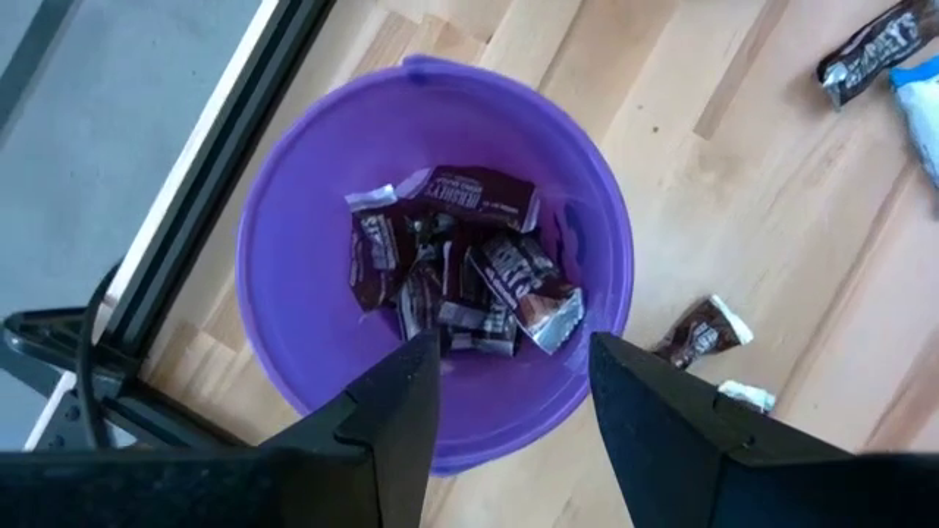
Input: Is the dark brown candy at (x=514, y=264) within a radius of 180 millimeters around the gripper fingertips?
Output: Yes.
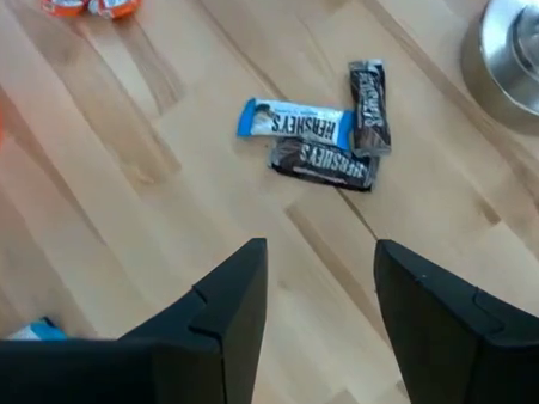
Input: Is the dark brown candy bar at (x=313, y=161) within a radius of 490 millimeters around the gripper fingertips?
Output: Yes.
